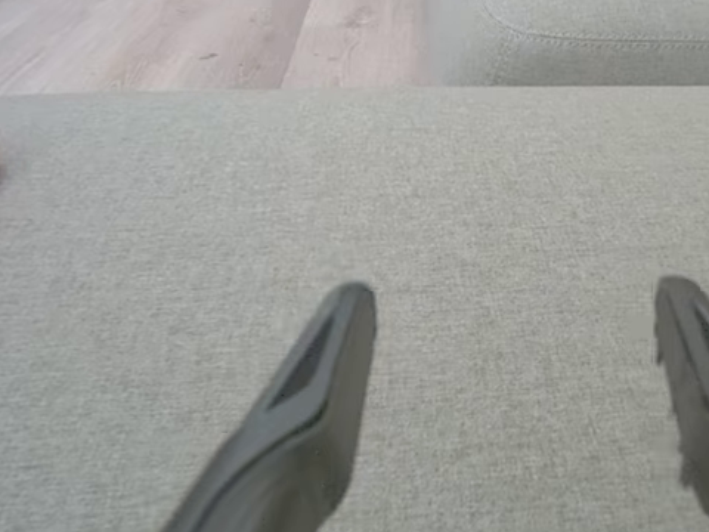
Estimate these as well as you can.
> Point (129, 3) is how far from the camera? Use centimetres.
168.0 cm
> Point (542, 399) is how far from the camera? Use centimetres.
21.4 cm
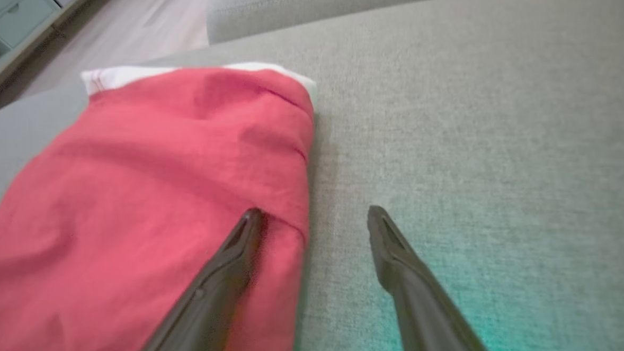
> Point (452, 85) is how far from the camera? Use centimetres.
14.3 cm
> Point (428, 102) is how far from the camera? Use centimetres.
13.9 cm
